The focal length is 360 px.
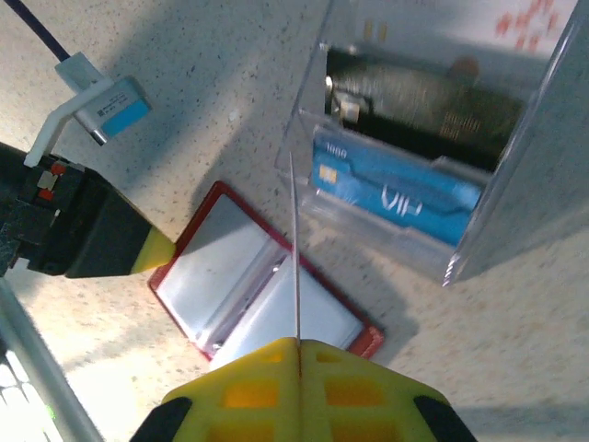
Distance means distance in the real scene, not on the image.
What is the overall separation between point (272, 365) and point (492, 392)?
0.155 metres

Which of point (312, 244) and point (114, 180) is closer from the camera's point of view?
point (312, 244)

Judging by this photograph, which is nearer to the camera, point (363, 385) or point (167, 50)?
point (363, 385)

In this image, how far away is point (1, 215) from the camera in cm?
17.8

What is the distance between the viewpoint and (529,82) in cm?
14.4

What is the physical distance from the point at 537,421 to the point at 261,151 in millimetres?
218

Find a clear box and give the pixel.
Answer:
(467,189)

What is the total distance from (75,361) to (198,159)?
220 millimetres

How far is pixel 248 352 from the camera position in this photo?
0.762 ft

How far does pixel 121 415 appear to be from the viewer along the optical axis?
292 mm

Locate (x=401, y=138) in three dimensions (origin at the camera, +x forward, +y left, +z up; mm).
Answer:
(172, -51, 41)

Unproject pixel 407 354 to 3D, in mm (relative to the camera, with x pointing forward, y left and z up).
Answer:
(198, -61, -71)

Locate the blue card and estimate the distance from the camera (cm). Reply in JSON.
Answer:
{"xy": [396, 198], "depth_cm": 17.7}

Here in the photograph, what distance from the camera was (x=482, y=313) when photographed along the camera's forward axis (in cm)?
18.3

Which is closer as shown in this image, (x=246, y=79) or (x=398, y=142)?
(x=398, y=142)

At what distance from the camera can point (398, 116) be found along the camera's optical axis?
0.168 meters

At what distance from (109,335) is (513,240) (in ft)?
1.025

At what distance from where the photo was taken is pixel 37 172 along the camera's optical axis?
185 mm

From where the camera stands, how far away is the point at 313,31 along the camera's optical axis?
24.5 cm
